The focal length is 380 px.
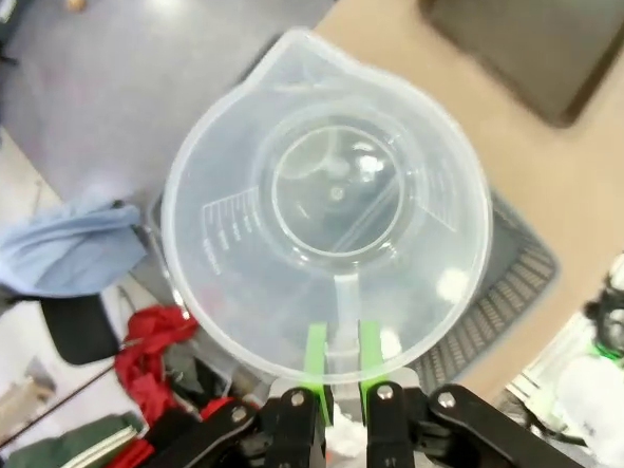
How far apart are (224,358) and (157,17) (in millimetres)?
1601

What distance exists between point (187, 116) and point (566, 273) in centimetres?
150.5

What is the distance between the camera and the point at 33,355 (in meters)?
2.01

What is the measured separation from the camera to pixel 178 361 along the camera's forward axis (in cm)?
151.5

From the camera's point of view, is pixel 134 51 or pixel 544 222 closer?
pixel 544 222

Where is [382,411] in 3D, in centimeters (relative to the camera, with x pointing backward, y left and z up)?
(-9.3, -1.9, -4.7)

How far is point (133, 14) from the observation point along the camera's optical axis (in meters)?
1.51

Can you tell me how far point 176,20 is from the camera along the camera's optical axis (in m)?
1.48

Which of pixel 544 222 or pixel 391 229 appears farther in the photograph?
pixel 544 222

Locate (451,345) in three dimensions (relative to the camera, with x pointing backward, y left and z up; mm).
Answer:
(-507, -199, -159)

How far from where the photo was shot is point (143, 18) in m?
1.51

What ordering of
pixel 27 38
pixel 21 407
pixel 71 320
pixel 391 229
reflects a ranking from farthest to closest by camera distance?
pixel 21 407 > pixel 27 38 > pixel 71 320 > pixel 391 229

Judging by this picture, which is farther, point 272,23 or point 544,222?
point 272,23

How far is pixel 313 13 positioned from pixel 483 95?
3.752 ft

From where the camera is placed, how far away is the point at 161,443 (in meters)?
1.19

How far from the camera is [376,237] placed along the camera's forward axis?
19.7cm

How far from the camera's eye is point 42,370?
2.01 meters

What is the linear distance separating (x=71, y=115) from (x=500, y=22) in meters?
1.99

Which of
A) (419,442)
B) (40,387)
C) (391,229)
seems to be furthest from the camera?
(40,387)

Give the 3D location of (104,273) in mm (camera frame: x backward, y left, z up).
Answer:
(-1309, 792, -145)

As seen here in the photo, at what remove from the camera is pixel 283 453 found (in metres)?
0.08

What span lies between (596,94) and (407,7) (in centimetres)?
31.8

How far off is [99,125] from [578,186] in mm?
1912
